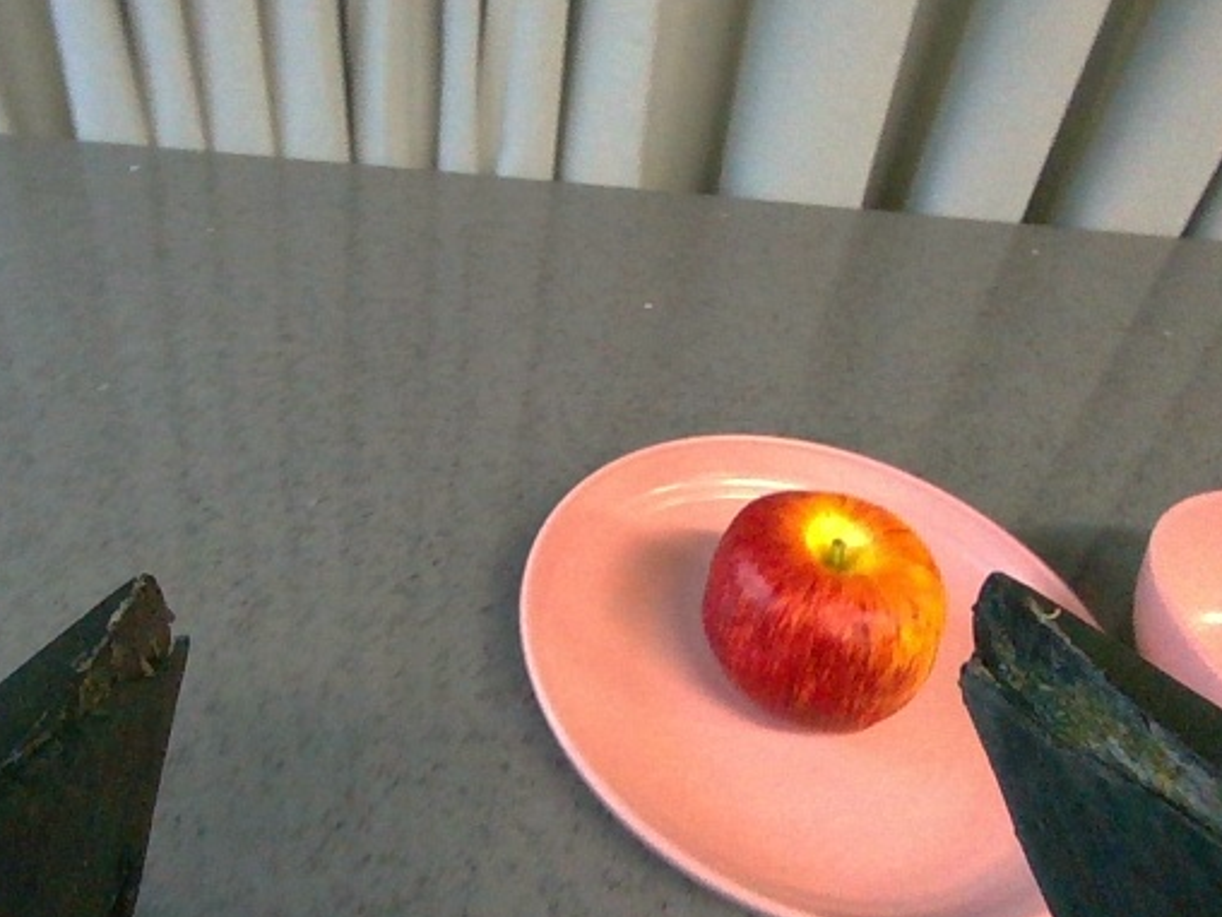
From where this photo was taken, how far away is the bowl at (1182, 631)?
11.2 in
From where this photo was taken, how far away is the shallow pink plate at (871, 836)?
11.0 in
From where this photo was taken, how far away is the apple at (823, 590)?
10.8 in
